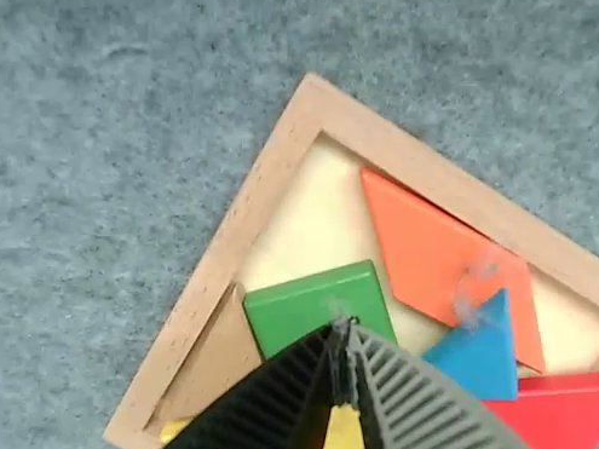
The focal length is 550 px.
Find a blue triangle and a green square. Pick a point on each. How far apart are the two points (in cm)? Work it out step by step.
Blue triangle: at (481, 351), depth ≈ 13.6 cm
Green square: at (300, 305), depth ≈ 14.2 cm
Difference in the image plane ≈ 4.7 cm
Depth difference = 14.2 - 13.6 = 0.6 cm
Straight-line distance = sqrt(difference in the image plane^2 + depth difference^2) = sqrt(4.7^2 + 0.6^2) = 4.7 cm
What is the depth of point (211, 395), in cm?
15.6
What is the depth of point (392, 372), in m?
0.109
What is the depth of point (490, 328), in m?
0.133
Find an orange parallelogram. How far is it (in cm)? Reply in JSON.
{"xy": [443, 253], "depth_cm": 13.9}
